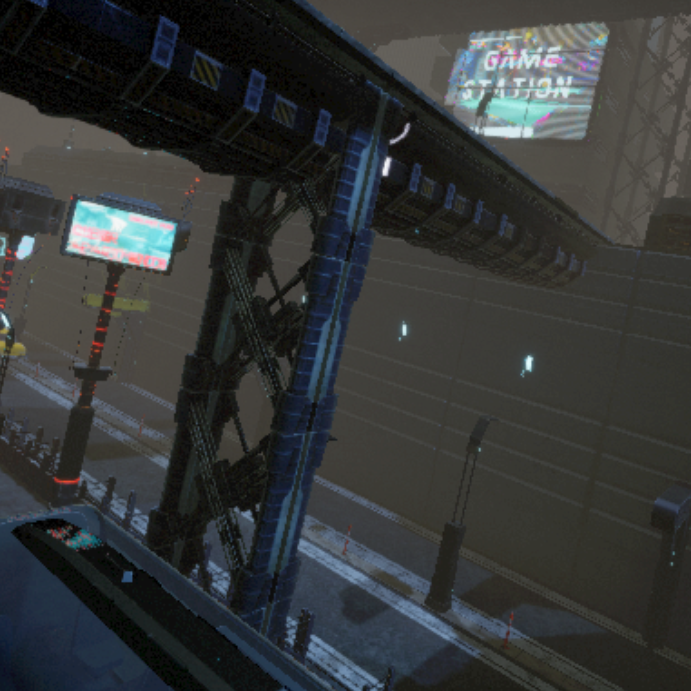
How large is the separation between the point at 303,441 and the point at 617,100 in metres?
32.4

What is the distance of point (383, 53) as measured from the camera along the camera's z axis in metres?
45.2

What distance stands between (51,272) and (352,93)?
40.9 m

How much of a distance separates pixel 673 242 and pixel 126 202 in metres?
17.0

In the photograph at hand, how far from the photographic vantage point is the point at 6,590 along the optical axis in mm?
8612

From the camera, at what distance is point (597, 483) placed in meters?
19.1

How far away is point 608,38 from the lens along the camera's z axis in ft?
95.1

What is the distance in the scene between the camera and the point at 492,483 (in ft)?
70.4

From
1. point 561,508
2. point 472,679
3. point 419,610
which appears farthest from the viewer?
point 561,508

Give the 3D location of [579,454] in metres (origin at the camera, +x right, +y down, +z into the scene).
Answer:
(8.04, 3.66, 19.44)

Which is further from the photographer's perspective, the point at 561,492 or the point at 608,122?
the point at 608,122

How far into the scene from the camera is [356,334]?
1031 inches

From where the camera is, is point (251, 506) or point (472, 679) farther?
point (472, 679)

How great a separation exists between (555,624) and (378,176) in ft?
49.1

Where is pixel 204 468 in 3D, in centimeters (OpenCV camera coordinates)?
(-271, 237, 1222)

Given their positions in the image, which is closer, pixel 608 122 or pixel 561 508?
pixel 561 508

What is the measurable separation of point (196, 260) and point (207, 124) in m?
27.0

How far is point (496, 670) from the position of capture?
597 inches

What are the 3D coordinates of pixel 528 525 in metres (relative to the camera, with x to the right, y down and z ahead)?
(6.60, 6.30, 20.73)

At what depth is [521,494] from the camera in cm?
2072

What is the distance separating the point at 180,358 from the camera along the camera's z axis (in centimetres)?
3380

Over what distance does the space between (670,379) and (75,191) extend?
133 feet

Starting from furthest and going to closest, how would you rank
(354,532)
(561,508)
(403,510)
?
(403,510) > (354,532) > (561,508)
